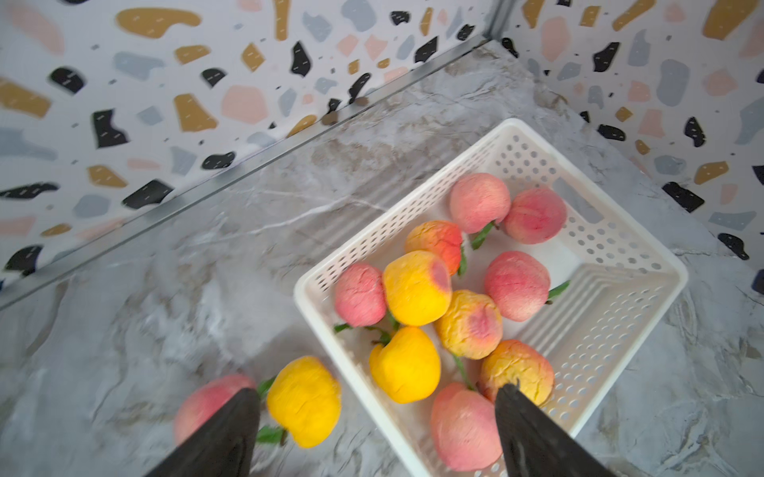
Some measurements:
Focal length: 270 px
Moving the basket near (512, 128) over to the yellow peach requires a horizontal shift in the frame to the left.
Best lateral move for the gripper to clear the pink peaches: right.
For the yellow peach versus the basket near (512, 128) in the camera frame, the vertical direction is down.
